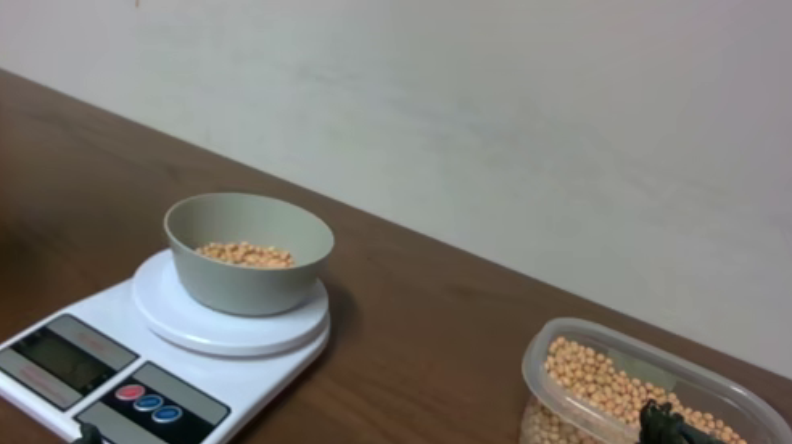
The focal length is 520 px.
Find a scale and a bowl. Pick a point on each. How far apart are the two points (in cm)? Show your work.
Scale: pixel (158, 369), depth ≈ 32.4 cm
Bowl: pixel (218, 217), depth ≈ 41.7 cm
Offset across the image ≈ 10.7 cm
Depth offset = 41.7 − 32.4 = 9.3 cm
Total distance = √(offset across the image² + depth offset²) = √(10.7² + 9.3²) = 14.2 cm
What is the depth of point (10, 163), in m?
0.585
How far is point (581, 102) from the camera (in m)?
0.539
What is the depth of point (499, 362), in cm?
44.9
